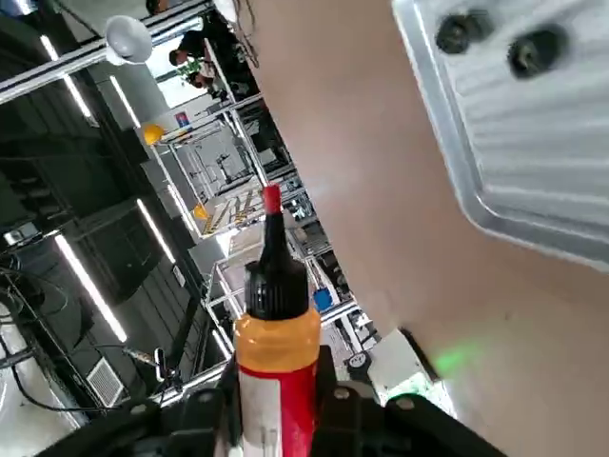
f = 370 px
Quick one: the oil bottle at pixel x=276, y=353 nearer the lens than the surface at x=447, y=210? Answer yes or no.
Yes.
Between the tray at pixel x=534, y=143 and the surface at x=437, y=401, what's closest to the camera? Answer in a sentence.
Of the tray at pixel x=534, y=143 and the surface at x=437, y=401, the lower depth value goes to the tray at pixel x=534, y=143.
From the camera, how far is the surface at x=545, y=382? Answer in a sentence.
The distance between the lens and the surface at x=545, y=382 is 32.7 cm.
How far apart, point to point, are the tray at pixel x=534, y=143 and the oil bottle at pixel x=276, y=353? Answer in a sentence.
As the crow flies, the tray at pixel x=534, y=143 to the oil bottle at pixel x=276, y=353 is 19.0 cm.
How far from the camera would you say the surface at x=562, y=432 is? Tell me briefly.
The depth at the surface at x=562, y=432 is 34.0 cm.
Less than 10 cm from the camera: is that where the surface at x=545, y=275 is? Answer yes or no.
No.
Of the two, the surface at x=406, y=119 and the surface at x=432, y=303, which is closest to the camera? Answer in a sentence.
Looking at the surface at x=406, y=119 and the surface at x=432, y=303, what sits nearer the lens is the surface at x=406, y=119.
